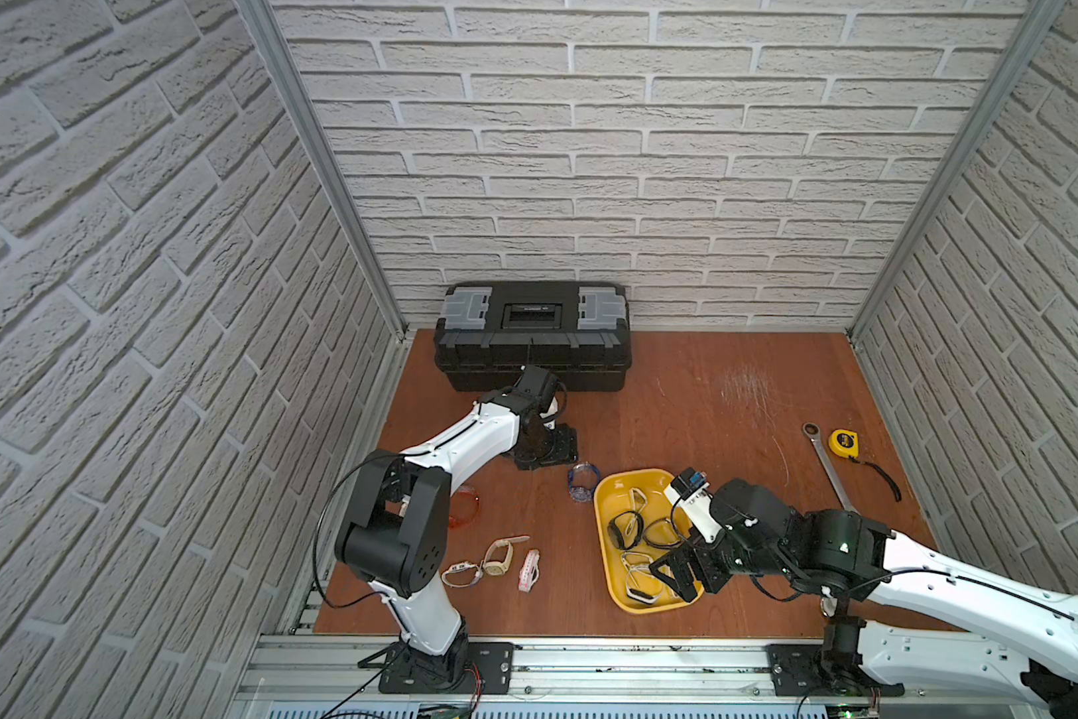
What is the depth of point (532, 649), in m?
0.790
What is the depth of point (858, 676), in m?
0.646
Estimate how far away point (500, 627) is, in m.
0.803
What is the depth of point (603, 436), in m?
1.041
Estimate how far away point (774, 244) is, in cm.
108.9
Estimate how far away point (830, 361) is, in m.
1.184
